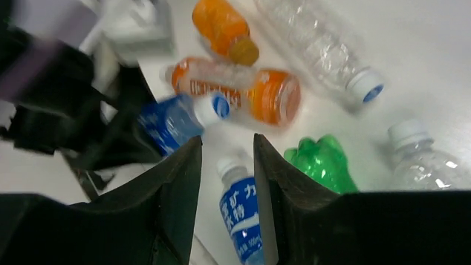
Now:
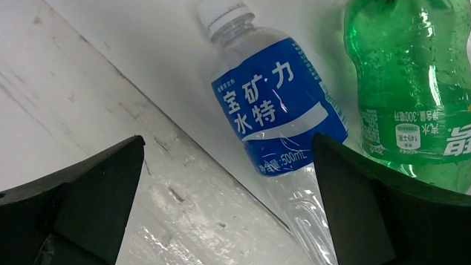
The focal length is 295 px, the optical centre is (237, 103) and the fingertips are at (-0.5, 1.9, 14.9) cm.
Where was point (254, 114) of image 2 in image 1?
[234, 214]
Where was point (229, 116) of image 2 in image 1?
[225, 220]
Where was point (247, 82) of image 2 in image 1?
[231, 195]
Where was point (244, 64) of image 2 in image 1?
[231, 187]
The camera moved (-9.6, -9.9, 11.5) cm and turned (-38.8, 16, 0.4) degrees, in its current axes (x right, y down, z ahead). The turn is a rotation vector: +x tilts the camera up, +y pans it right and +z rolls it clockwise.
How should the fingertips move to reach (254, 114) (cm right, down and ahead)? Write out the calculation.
Match in image 1: (234, 214)
Lens distortion: small
Corrected for the turn = (234, 214) rotated by (38.8, -16, -0.4) degrees = (147, 5)
Disparity in y = 5 - 114 = -109 px
Pixels from centre = 5 - 103 = -98 px
Depth = (focal length * move down - pixels from centre * move ahead) / disparity = (295 * (-9.9) - (-98) * 11.5) / (-109) = (-2920.5 - (-1127)) / (-109) = -1793.5 / (-109) = 16.5 cm
Right of the camera = (x - centre x) * depth / focal length = (254 - 237) * 16.5 / 295 = 1.0 cm
Down from the camera = (y - centre y) * depth / focal length = (114 - 103) * 16.5 / 295 = 0.6 cm
Offset = (right, down, depth) - fingertips = (1.0, 0.6, 16.5) - (-0.5, 1.9, 14.9) = (1.5, -1.3, 1.6) cm
Between the fingers? no
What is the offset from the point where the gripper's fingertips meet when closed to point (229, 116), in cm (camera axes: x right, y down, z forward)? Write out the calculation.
Match in image 1: (225, 220)
Lens distortion: small
Corrected for the turn = (225, 220) rotated by (38.8, -16, -0.4) degrees = (138, 11)
Disparity in y = 11 - 116 = -105 px
Pixels from centre = 11 - 103 = -92 px
Depth = (focal length * move down - pixels from centre * move ahead) / disparity = (295 * (-9.9) - (-92) * 11.5) / (-105) = (-2920.5 - (-1058)) / (-105) = -1862.5 / (-105) = 17.7 cm
Right of the camera = (x - centre x) * depth / focal length = (229 - 237) * 17.7 / 295 = -0.5 cm
Down from the camera = (y - centre y) * depth / focal length = (116 - 103) * 17.7 / 295 = 0.8 cm
Offset = (right, down, depth) - fingertips = (-0.5, 0.8, 17.7) - (-0.5, 1.9, 14.9) = (0.0, -1.1, 2.8) cm
Between the fingers? no
